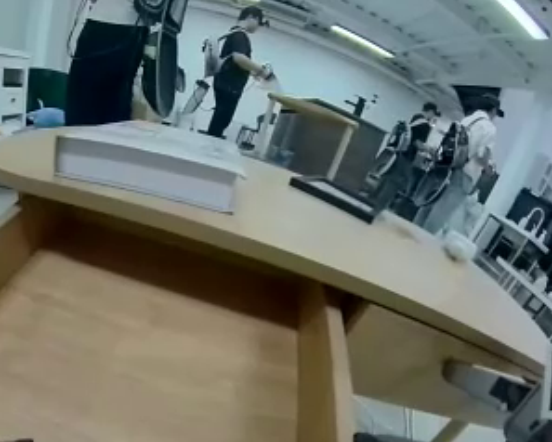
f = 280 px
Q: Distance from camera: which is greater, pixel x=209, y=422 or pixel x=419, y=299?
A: pixel x=419, y=299
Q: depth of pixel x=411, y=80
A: About 534.5 cm from the camera.
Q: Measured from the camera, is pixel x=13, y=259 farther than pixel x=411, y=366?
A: nope
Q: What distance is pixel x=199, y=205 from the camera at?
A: Somewhere near 24.0 cm.
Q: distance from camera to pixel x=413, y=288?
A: Roughly 26.8 cm.
